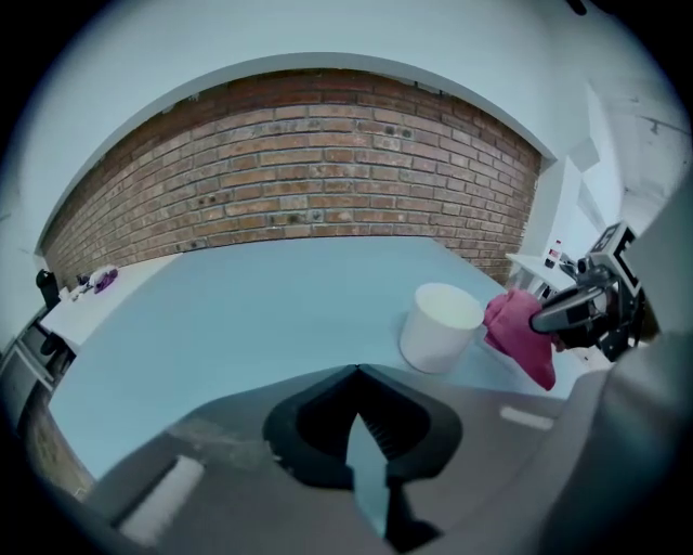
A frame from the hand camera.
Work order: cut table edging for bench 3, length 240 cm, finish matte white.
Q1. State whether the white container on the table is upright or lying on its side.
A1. Upright

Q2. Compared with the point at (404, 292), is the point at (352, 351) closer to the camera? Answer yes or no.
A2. yes

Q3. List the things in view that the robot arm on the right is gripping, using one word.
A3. Cloth

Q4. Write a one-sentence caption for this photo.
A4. A robot arm holds a pink cloth beside a white cup on a pale blue table in front of a brick wall.

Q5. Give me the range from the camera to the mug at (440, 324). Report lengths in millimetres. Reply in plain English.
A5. Somewhere near 152 millimeters.

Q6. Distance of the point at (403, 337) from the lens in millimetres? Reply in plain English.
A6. About 209 millimeters.

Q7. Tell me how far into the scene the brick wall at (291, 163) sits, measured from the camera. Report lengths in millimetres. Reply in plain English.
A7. 484 millimeters from the camera.

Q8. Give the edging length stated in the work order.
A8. 240 cm

